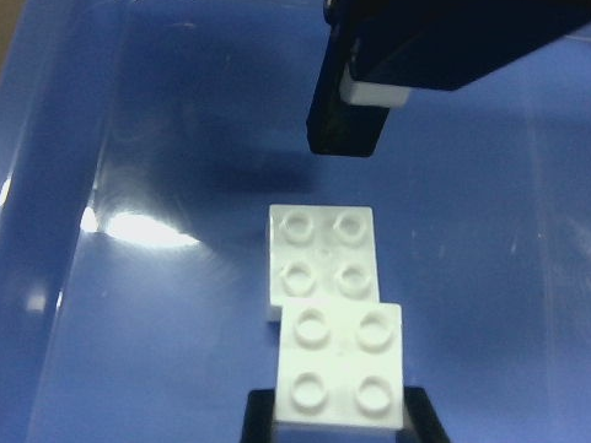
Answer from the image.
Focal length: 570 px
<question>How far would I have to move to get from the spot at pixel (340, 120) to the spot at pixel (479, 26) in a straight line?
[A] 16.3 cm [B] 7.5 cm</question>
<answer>B</answer>
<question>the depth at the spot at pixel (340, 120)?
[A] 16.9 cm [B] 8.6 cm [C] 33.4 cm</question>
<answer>A</answer>
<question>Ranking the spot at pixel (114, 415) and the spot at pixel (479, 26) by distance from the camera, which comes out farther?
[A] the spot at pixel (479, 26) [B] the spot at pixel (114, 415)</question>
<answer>B</answer>
